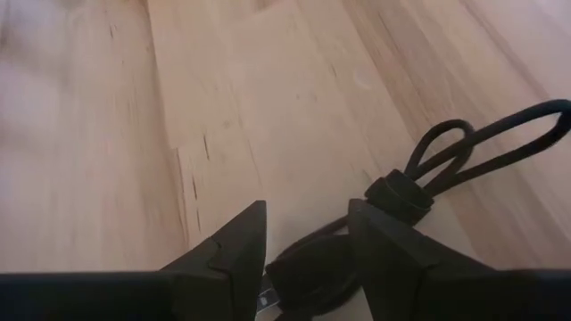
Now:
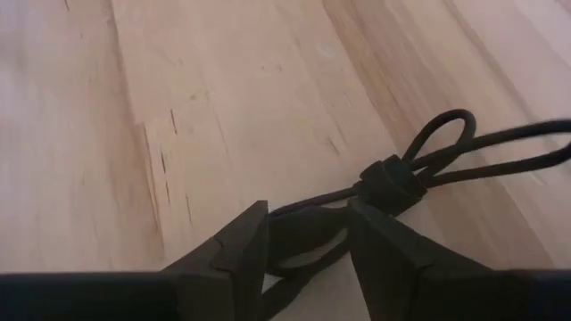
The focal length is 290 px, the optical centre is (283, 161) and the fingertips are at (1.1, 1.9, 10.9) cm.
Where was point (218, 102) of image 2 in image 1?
[249, 132]
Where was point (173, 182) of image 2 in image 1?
[203, 209]
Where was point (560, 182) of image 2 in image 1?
out of view
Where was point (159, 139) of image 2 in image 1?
[191, 165]
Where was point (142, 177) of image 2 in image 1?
[173, 203]
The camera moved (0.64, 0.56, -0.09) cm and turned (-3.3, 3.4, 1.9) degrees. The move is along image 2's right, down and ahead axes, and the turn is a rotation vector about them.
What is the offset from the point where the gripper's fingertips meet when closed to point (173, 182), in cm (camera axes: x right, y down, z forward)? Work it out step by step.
Match in image 1: (203, 209)
Lens distortion: small
Corrected for the turn = (203, 209) rotated by (3.3, -3.4, -1.9) degrees = (186, 196)
Shift in y = 196 - 182 = 14 px
Pixels from centre = 196 - 161 = 35 px
Depth = (focal length · move down - pixels from centre · move ahead) / shift = (290 · 0.56 - 35 · (-0.09)) / 14 = (162.4 - (-3.15)) / 14 = 165.55 / 14 = 11.8 cm
Right of the camera = (x - centre x) · depth / focal length = (173 - 283) · 11.8 / 290 = -4.5 cm
Down from the camera = (y - centre y) · depth / focal length = (182 - 161) · 11.8 / 290 = 0.9 cm
From the fingertips = (right, down, depth) - fingertips = (-4.5, 0.9, 11.8) - (1.1, 1.9, 10.9) = (-5.6, -1.0, 0.9) cm
Would closing now pinch that exact spot? no
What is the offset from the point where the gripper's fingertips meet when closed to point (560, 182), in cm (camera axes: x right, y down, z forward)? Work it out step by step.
Match in image 1: out of view, so can't triangulate
Depth ≈ 9.5 cm
Right of the camera ≈ 9.2 cm
Down from the camera ≈ 0.7 cm
From the fingertips = (right, down, depth) - fingertips = (9.2, 0.7, 9.5) - (1.1, 1.9, 10.9) = (8.1, -1.2, -1.4) cm
Would closing now pinch that exact spot? no
